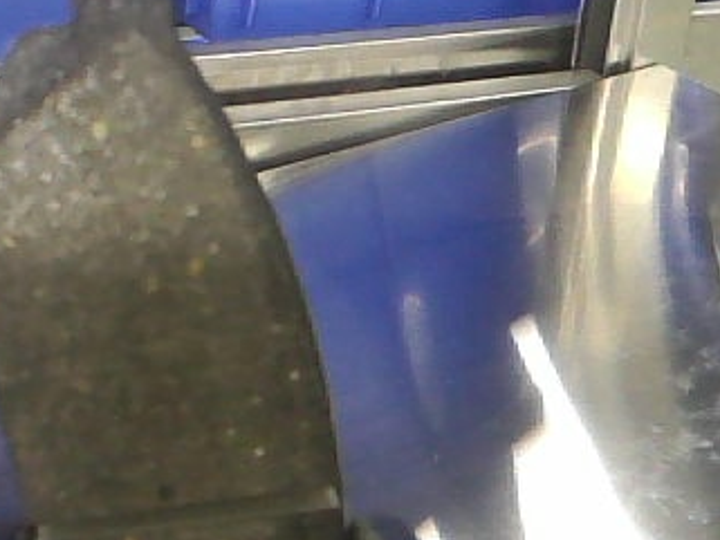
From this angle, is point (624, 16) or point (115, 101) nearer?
point (115, 101)

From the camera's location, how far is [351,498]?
1.468 feet

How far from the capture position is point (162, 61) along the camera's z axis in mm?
110

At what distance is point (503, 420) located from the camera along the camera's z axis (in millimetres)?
493

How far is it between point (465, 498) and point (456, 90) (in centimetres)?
37.5

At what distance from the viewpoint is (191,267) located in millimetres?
108

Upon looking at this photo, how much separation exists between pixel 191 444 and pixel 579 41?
73.6cm

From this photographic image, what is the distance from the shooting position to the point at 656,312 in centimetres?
56.6

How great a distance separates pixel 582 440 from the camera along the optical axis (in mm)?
485

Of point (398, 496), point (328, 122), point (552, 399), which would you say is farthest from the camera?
point (328, 122)

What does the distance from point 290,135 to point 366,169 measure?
0.05m

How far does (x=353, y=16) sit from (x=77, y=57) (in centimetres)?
68.1

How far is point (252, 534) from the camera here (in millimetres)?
111

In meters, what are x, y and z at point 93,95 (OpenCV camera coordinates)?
(-0.026, -0.017, 0.108)

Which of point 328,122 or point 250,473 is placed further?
point 328,122

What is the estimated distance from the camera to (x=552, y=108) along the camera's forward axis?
74.9cm

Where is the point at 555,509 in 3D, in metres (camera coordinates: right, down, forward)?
(0.076, 0.095, 0.449)

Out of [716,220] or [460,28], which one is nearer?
[716,220]

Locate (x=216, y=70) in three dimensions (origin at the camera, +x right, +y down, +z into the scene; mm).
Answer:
(-88, -122, 678)

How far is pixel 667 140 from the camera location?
71.4cm

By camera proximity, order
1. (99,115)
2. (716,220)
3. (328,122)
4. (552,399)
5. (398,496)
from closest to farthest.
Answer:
1. (99,115)
2. (398,496)
3. (552,399)
4. (716,220)
5. (328,122)

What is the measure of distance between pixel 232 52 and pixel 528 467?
1.109 ft

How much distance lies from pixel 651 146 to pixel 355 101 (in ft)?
0.59
